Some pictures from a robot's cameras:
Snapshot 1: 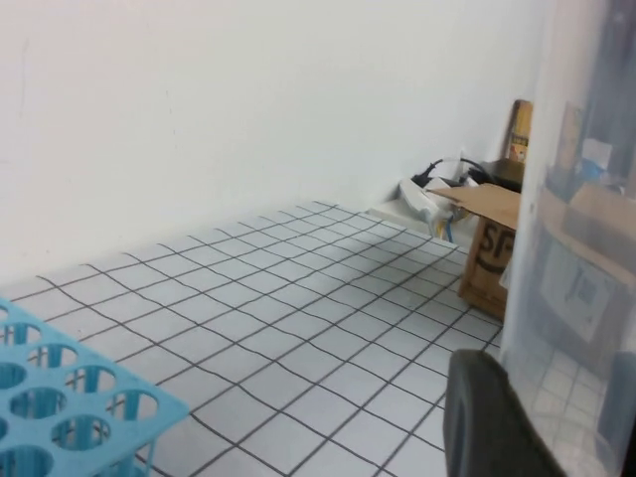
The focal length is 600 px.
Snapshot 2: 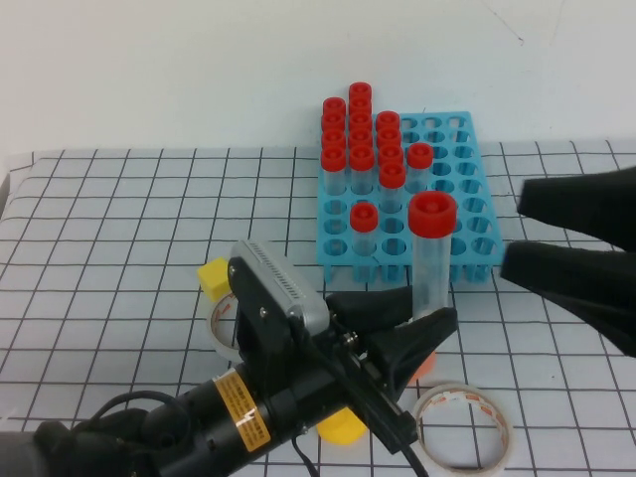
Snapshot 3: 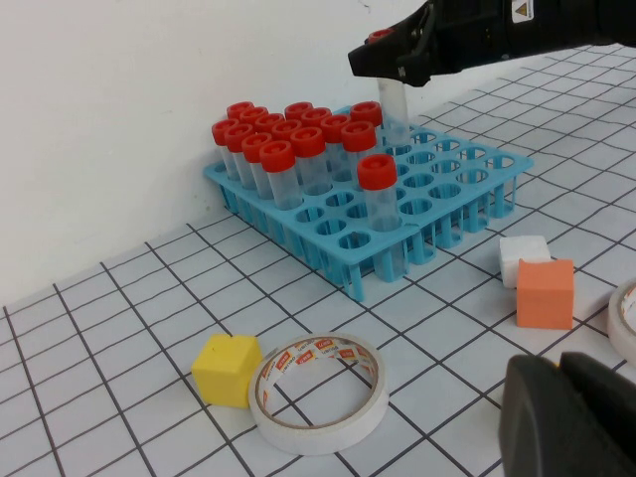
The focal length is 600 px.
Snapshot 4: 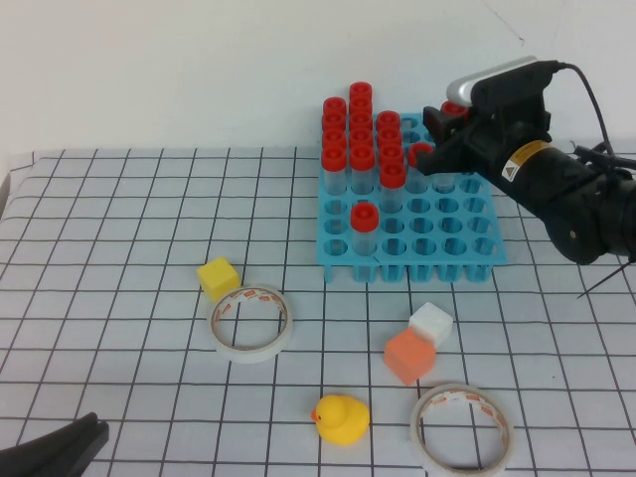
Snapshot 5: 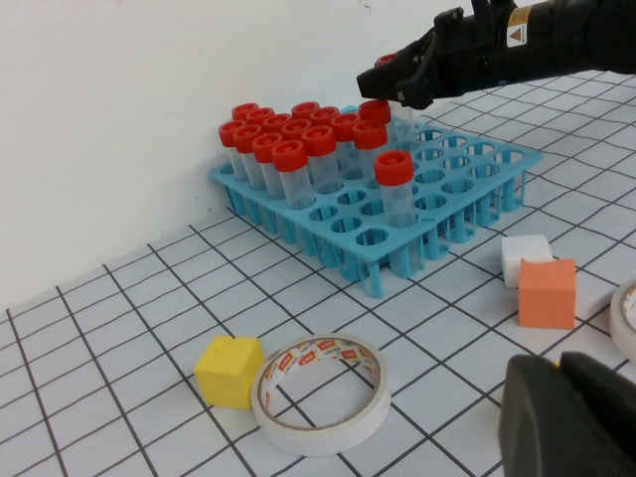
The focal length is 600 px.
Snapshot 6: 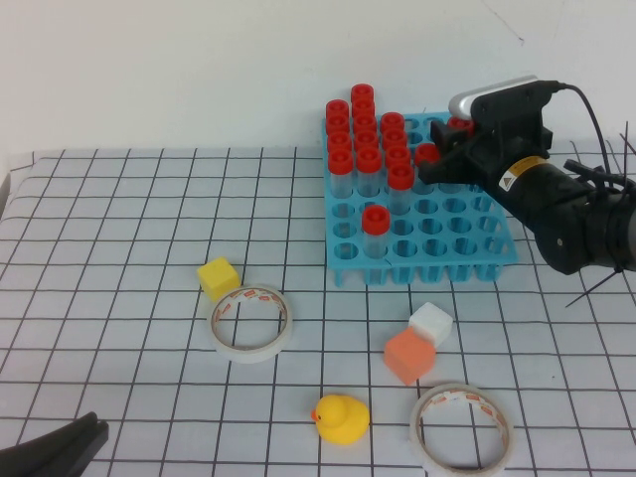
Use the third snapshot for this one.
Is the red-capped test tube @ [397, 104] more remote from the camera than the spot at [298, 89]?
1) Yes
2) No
2) No
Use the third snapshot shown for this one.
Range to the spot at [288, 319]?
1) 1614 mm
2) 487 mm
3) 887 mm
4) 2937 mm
2) 487 mm
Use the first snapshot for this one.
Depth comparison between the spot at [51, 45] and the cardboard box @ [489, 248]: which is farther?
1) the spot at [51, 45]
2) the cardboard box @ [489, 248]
2) the cardboard box @ [489, 248]
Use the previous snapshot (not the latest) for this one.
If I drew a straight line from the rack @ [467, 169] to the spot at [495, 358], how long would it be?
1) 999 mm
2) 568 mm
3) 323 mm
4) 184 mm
4) 184 mm
